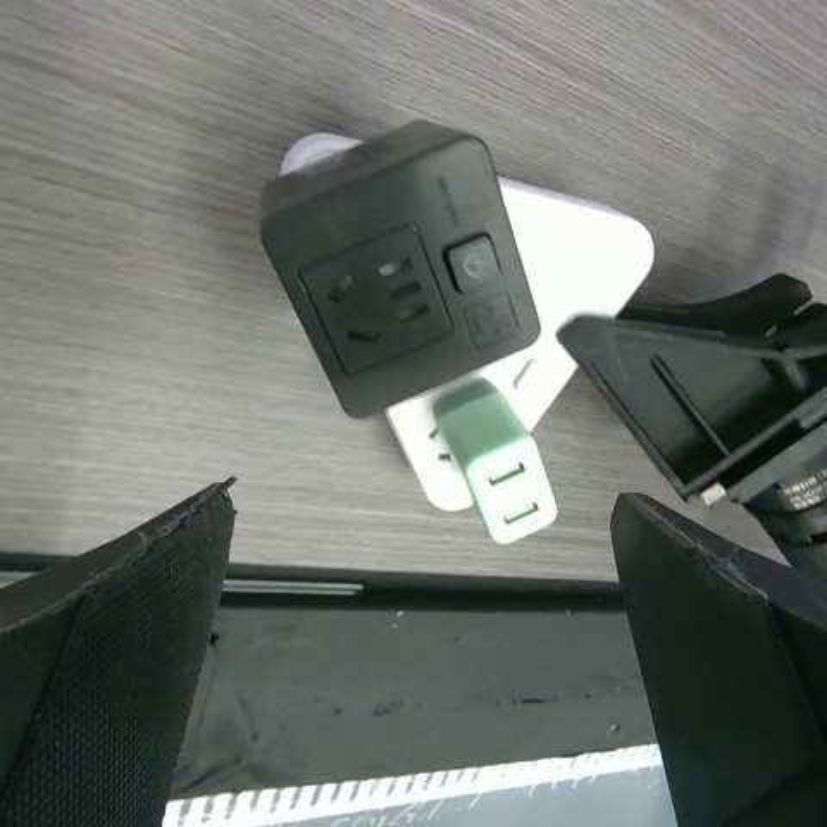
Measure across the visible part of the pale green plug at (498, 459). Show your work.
Real size ~ 2.5 cm
Edges: (464, 476), (534, 442)
Size in pixels = sqrt((534 - 464)**2 + (476 - 442)**2) = 78 px
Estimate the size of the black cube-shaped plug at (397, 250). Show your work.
Real size ~ 6.6 cm
Edges: (355, 148), (451, 379)
Size in pixels = sqrt((451 - 355)**2 + (379 - 148)**2) = 250 px
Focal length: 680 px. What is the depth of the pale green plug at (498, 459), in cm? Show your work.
Distance from the camera = focal length * real size / size in pixels = 680 * 2.5 / 78 = 21.8 cm
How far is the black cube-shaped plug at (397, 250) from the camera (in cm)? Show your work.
Distance from the camera = focal length * real size / size in pixels = 680 * 6.6 / 250 = 18.0 cm
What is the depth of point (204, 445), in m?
0.256
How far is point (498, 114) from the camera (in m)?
0.257
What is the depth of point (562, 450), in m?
0.333
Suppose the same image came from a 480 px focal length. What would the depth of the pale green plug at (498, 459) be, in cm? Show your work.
Distance from the camera = focal length * real size / size in pixels = 480 * 2.5 / 78 = 15.4 cm
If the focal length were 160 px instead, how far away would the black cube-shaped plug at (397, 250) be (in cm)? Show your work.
Distance from the camera = focal length * real size / size in pixels = 160 * 6.6 / 250 = 4.2 cm
